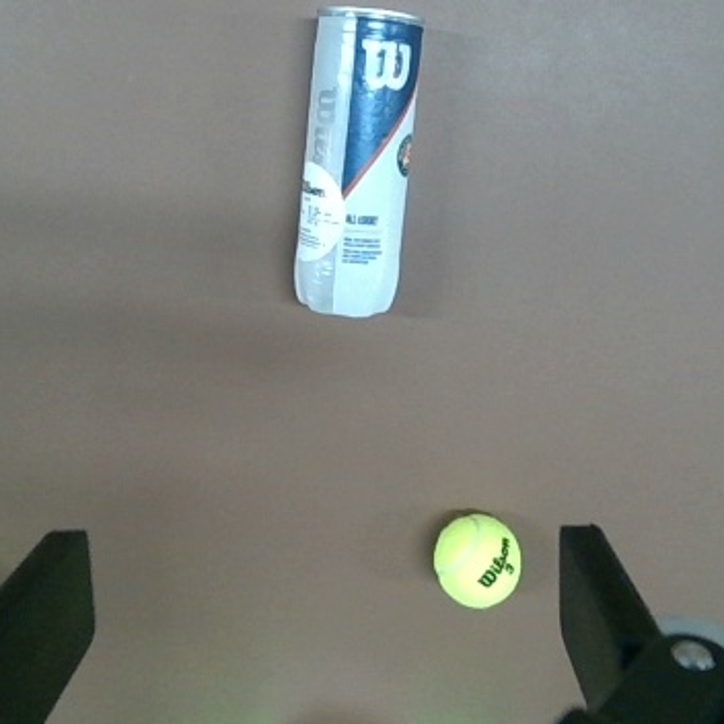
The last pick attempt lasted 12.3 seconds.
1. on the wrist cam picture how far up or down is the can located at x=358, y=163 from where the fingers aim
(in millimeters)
up: 74
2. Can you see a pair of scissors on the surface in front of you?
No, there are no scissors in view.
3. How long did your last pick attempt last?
It lasted 12.3 seconds.
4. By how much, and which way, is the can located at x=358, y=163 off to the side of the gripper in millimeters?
right: 1
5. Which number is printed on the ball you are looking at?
The number 3 is printed on it.
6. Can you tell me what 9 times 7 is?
9 times 7 is 63.
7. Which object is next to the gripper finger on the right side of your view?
The tennis ball is next to the right finger.
